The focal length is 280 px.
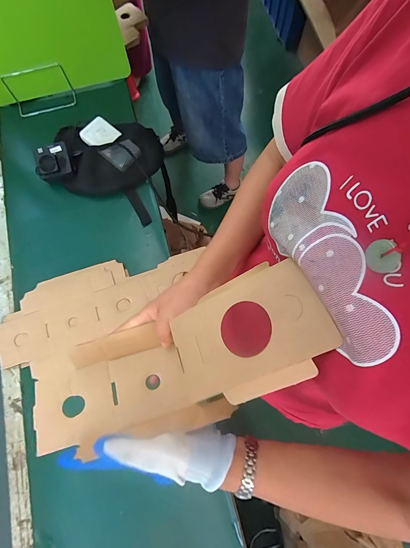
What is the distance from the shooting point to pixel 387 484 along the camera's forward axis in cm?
29.3

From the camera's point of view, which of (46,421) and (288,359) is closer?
(288,359)

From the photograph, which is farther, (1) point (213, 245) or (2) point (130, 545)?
(2) point (130, 545)

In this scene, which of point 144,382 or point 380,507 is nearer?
point 380,507

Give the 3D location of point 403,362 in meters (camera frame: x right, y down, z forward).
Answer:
(0.128, 0.057, 0.183)

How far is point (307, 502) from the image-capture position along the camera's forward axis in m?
0.301

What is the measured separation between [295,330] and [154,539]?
0.513 meters

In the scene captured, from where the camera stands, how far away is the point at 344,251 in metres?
0.210

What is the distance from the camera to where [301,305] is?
0.248 metres

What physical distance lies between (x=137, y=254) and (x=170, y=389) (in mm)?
335

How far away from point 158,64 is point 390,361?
127.1cm

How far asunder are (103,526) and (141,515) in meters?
0.066

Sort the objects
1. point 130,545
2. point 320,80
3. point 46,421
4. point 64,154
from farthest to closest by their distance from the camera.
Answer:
1. point 64,154
2. point 130,545
3. point 46,421
4. point 320,80

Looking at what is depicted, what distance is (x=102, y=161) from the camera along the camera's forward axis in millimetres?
655

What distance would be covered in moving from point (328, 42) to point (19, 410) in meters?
1.704

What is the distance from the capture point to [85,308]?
1.915 ft

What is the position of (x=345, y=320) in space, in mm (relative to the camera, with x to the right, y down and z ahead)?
(104, 35, 211)

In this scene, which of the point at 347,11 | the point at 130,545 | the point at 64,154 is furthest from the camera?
the point at 347,11

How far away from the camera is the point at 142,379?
0.391m

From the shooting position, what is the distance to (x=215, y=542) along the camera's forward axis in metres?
0.494

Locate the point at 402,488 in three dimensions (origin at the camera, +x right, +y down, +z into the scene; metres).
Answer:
(0.200, 0.217, 0.286)

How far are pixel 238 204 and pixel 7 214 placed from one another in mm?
592

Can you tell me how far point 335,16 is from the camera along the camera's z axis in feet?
3.440
